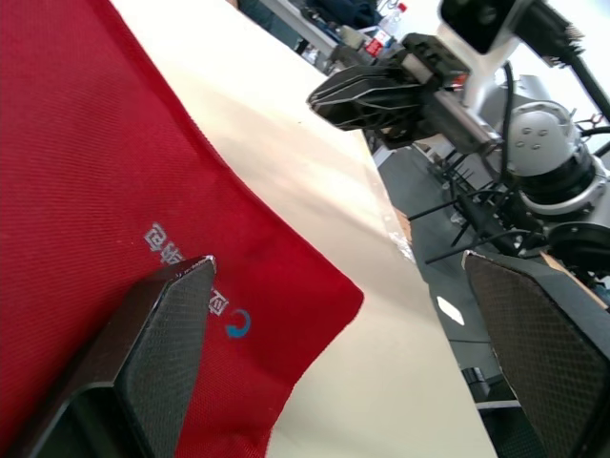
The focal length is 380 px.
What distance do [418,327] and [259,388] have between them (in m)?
0.170

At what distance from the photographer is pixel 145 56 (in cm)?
10.0

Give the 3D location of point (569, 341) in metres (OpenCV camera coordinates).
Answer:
(0.043, 0.018, 0.062)

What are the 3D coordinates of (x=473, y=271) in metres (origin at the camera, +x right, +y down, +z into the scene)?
(0.044, 0.011, 0.100)

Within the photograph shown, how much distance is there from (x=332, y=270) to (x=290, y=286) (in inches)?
0.62

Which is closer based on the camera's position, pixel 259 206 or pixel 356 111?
pixel 259 206

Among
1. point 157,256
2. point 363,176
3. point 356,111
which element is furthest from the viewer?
point 363,176

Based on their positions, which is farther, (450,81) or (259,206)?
(450,81)

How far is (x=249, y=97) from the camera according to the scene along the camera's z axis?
0.346 m

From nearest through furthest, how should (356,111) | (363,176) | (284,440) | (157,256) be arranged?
1. (157,256)
2. (284,440)
3. (356,111)
4. (363,176)

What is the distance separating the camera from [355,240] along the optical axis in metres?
0.293

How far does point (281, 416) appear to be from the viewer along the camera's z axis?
0.137m

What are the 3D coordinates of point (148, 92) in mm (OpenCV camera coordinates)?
(-43, -38, 100)

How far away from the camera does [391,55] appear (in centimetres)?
21.8

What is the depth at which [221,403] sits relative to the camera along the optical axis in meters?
0.109

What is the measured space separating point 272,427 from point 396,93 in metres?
0.165

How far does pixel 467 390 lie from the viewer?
0.248 m

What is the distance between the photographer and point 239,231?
0.121 metres

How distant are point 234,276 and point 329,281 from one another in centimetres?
3.3

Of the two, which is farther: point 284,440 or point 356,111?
point 356,111

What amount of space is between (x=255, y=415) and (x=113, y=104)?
99 millimetres

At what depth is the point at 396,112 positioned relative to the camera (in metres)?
0.200
